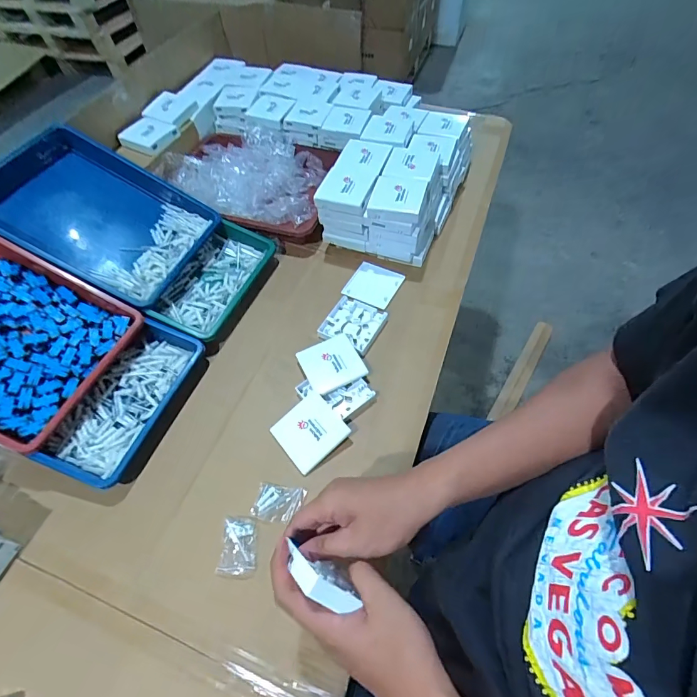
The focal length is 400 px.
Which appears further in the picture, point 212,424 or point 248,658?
point 212,424

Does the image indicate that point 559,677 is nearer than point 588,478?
Yes

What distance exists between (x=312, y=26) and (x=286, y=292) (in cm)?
61.1

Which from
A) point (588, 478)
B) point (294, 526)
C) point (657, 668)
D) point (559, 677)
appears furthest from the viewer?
point (294, 526)

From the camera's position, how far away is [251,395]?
60.3cm

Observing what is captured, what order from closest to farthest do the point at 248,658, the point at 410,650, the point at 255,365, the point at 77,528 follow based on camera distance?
the point at 410,650 < the point at 248,658 < the point at 77,528 < the point at 255,365

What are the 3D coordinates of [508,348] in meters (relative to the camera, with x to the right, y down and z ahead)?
(0.588, 0.001, 1.471)

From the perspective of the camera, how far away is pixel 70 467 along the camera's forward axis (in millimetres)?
511

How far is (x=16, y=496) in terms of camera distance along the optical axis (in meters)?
0.526

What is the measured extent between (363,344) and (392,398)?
0.330ft

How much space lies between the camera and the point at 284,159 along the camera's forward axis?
79.0 cm

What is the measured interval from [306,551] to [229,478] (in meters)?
0.228

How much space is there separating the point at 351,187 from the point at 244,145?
0.313 m

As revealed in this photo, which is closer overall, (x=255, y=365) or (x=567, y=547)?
(x=567, y=547)

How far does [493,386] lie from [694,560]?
1247mm

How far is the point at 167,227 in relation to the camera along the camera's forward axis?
69.6cm

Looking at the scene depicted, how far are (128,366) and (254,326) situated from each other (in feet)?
0.648

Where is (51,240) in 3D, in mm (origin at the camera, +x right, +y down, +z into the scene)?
(-456, -166, 613)

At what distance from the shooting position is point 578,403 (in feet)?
1.306

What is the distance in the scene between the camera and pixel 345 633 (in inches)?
12.34

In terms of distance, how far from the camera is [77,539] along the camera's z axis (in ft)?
1.621

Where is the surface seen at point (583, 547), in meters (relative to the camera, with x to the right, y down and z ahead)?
(0.166, 0.140, 0.282)

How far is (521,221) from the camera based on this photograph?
5.493 ft
